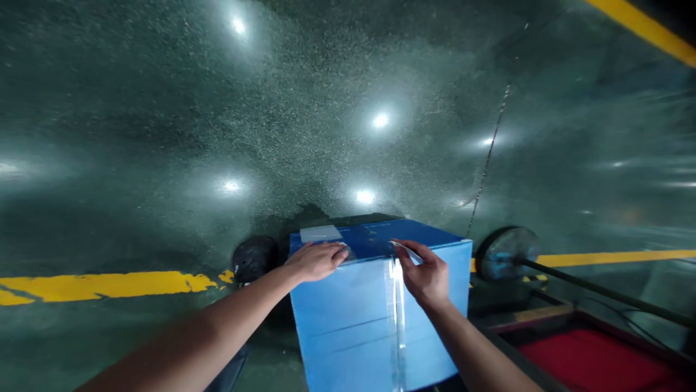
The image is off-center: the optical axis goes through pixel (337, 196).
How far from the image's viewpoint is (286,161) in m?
0.546

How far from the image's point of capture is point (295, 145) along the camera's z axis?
542mm

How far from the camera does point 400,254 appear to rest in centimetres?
33.0

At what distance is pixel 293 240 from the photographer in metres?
0.521

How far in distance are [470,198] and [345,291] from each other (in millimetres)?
766

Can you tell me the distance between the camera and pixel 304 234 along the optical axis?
53.7 cm

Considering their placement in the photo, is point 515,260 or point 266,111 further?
point 515,260

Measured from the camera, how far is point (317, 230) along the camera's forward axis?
56.1cm

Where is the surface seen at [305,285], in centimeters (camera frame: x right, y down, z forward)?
(-6.5, 23.7, 34.8)

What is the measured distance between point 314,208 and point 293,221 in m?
0.091

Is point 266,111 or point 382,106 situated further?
point 382,106

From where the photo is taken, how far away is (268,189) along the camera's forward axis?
1.803 feet

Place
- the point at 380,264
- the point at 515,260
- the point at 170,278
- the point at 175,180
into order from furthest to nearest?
the point at 515,260 > the point at 170,278 > the point at 175,180 > the point at 380,264

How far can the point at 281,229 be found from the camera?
1.923 feet

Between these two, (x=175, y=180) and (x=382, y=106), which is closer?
(x=175, y=180)

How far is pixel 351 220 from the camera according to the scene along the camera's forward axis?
64.6 cm

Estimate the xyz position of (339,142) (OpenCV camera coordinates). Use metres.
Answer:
(0.007, -0.240, 0.574)

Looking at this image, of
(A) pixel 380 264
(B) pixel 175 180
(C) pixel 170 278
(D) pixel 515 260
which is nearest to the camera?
(A) pixel 380 264

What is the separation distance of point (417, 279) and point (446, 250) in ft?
0.636

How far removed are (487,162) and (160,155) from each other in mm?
1192

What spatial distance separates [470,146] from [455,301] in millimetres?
742

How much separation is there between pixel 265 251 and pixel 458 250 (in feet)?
1.783

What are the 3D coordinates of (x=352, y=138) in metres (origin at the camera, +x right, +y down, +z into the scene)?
(0.051, -0.263, 0.586)
